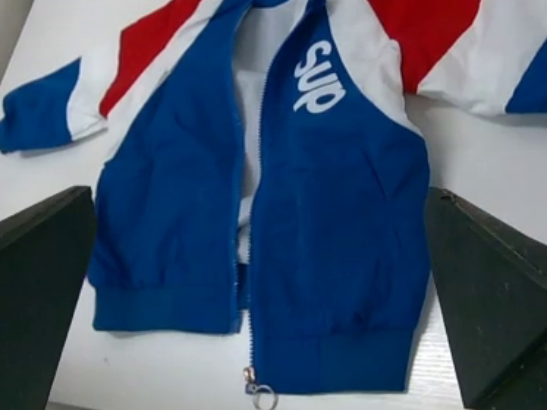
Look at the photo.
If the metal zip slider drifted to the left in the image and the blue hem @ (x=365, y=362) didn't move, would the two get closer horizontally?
No.
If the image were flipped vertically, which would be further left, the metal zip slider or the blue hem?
The metal zip slider.
